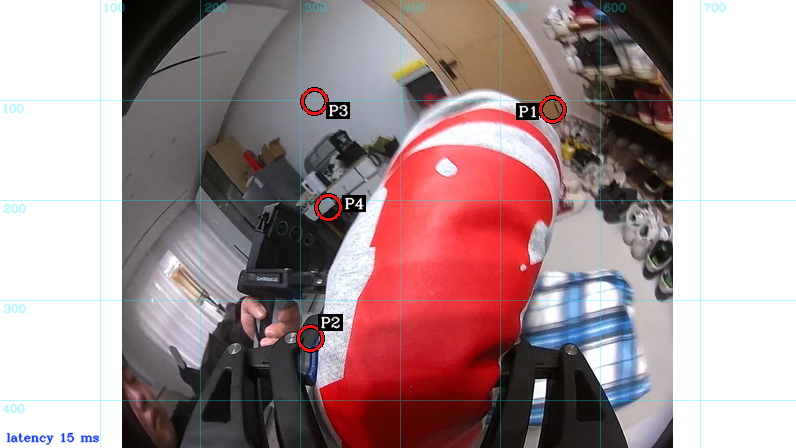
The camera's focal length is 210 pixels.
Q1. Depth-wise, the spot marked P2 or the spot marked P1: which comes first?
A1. the spot marked P2

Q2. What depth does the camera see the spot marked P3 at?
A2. 5.6 feet

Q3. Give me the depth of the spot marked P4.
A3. 6.3 feet

